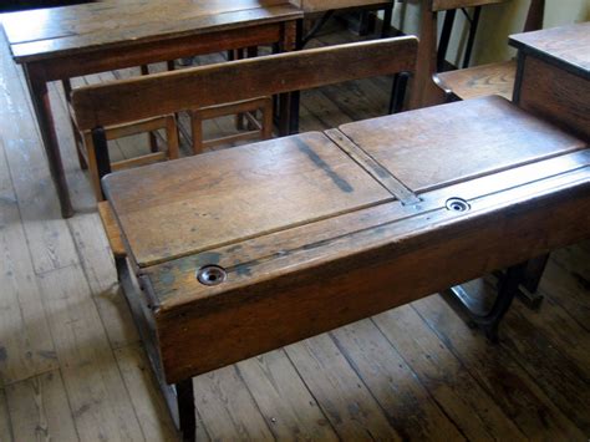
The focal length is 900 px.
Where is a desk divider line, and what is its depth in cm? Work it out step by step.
Pixel: (374, 168)
Opposite edges: (327, 130), (417, 203)
Span in pixels = sqrt((417 - 327)^2 + (203 - 130)^2) = 116 px
Real span: about 23.6 cm
Depth = focal length * real span / span in pixels = 900 * 23.6 / 116 = 183.1 cm
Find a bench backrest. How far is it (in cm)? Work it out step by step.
Pixel: (239, 81)
Opposite edges: (75, 108), (416, 49)
Span in pixels = sqrt((416 - 75)^2 + (108 - 49)^2) = 346 px
Real span: about 84.4 cm
Depth = focal length * real span / span in pixels = 900 * 84.4 / 346 = 219.5 cm
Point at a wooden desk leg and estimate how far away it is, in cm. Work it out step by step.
Pixel: (49, 135)
Opposite edges: (30, 65), (69, 217)
Span in pixels = sqrt((69 - 30)^2 + (217 - 65)^2) = 157 px
Real span: about 42.9 cm
Depth = focal length * real span / span in pixels = 900 * 42.9 / 157 = 245.9 cm
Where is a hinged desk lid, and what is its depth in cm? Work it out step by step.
Pixel: (235, 196)
Opposite edges: (118, 216), (367, 173)
Span in pixels = sqrt((367 - 118)^2 + (216 - 173)^2) = 253 px
Real span: about 49.5 cm
Depth = focal length * real span / span in pixels = 900 * 49.5 / 253 = 176.1 cm
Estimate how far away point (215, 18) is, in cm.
258.6
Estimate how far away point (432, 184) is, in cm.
179.1
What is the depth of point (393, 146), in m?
1.906
